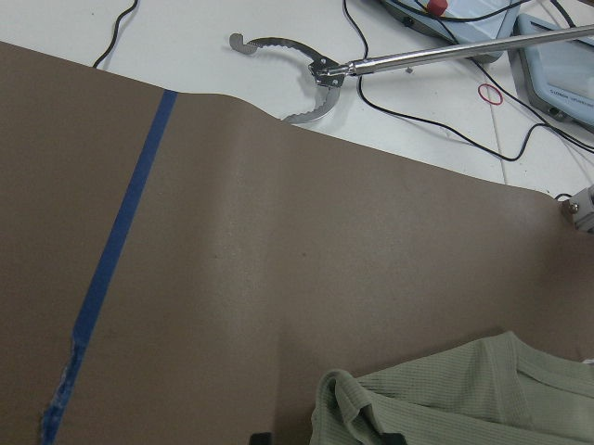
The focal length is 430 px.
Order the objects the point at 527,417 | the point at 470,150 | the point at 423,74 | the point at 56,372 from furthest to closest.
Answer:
the point at 423,74 → the point at 470,150 → the point at 527,417 → the point at 56,372

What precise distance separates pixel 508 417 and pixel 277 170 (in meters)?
0.23

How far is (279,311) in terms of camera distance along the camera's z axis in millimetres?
275

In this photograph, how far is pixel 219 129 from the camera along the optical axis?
1.091 feet

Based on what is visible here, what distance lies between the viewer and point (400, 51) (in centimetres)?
63.6

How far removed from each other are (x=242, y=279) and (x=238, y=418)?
3.24 inches

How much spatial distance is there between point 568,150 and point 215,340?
61.7 centimetres

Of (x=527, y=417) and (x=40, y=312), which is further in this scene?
(x=527, y=417)

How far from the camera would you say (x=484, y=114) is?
0.62m

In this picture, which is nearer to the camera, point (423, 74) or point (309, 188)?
point (309, 188)

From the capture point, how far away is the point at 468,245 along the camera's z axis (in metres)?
0.35

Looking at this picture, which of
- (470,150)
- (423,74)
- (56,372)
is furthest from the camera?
(423,74)

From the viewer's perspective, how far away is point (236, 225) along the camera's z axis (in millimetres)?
296

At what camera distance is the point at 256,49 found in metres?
0.54

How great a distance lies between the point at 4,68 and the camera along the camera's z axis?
30.4 centimetres

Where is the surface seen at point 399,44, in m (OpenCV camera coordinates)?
(0.152, -0.269, 0.643)

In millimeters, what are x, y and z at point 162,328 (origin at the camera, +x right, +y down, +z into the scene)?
(-78, 60, 250)

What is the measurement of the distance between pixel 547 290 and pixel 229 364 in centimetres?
26.2

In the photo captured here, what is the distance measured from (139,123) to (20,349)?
0.551 ft

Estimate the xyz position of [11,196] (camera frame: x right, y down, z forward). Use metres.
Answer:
(-0.174, -0.018, 0.262)

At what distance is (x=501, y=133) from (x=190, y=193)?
491 mm

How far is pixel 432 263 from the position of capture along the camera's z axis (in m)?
0.33

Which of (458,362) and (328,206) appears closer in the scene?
(458,362)
